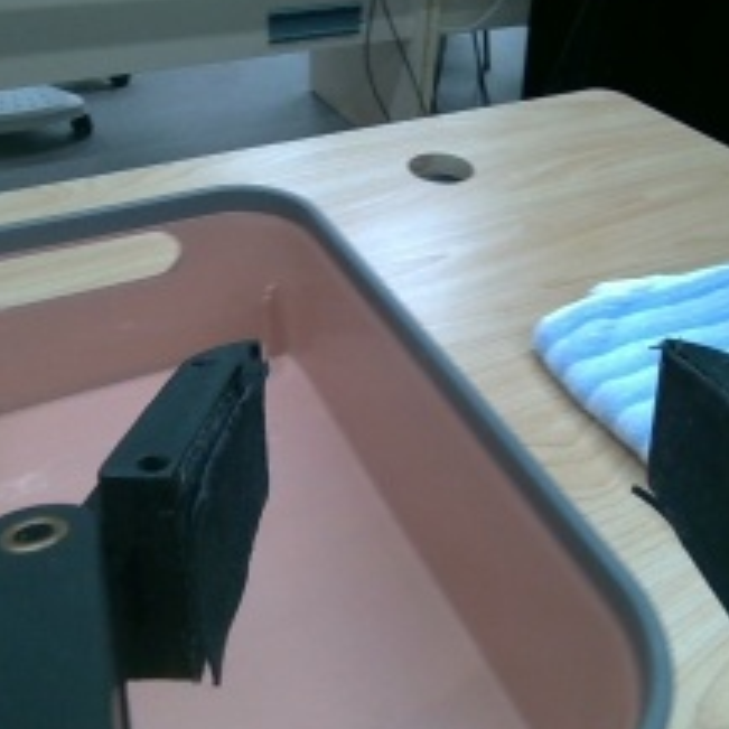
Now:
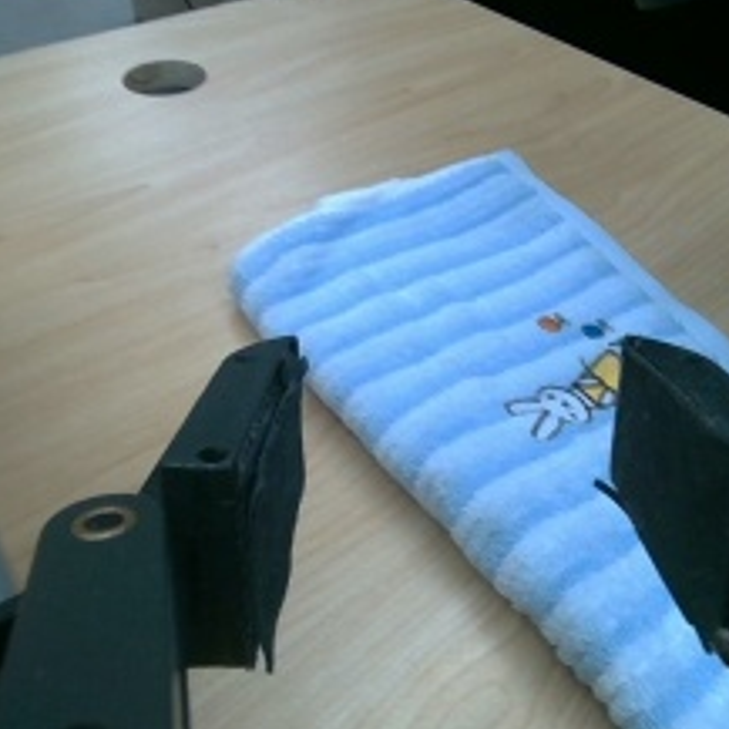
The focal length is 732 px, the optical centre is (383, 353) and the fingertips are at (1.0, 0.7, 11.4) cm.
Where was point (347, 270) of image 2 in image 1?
[630, 342]
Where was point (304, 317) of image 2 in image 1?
[603, 373]
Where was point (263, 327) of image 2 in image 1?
[568, 377]
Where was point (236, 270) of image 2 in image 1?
[541, 331]
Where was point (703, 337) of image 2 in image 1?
out of view
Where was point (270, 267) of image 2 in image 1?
[571, 332]
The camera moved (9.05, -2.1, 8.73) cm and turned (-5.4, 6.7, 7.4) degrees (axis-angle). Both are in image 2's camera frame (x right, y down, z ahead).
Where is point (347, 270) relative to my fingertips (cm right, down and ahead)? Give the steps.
In image 1: (630, 342)
Lens distortion: small
Corrected for the turn = (630, 342) rotated by (5.4, -6.7, -7.4) degrees = (532, 249)
Disparity in x = 532 - 347 = 185 px
Pixels from centre = 532 - 383 = 149 px
Depth = (focal length × move right - pixels from centre × move ahead) / disparity = (732 × 9.05 - 149 × 8.73) / 185 = (6624.6 - 1300.77) / 185 = 5323.83 / 185 = 28.8 cm
Right of the camera = (x - centre x) × depth / focal length = (347 - 383) × 28.8 / 732 = -1.4 cm
Down from the camera = (y - centre y) × depth / focal length = (270 - 353) × 28.8 / 732 = -3.3 cm
Offset = (right, down, depth) - fingertips = (-1.4, -3.3, 28.8) - (1.0, 0.7, 11.4) = (-2.4, -4.0, 17.4) cm
Between the fingers? no
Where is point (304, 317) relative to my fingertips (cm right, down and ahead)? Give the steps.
In image 1: (603, 373)
Lens distortion: small
Corrected for the turn = (603, 373) rotated by (5.4, -6.7, -7.4) degrees = (510, 282)
Disparity in x = 510 - 304 = 206 px
Pixels from centre = 510 - 383 = 127 px
Depth = (focal length × move right - pixels from centre × move ahead) / disparity = (732 × 9.05 - 127 × 8.73) / 206 = (6624.6 - 1108.71) / 206 = 5515.89 / 206 = 26.8 cm
Right of the camera = (x - centre x) × depth / focal length = (304 - 383) × 26.8 / 732 = -2.9 cm
Down from the camera = (y - centre y) × depth / focal length = (317 - 353) × 26.8 / 732 = -1.3 cm
Offset = (right, down, depth) - fingertips = (-2.9, -1.3, 26.8) - (1.0, 0.7, 11.4) = (-3.9, -2.0, 15.4) cm
Between the fingers? no
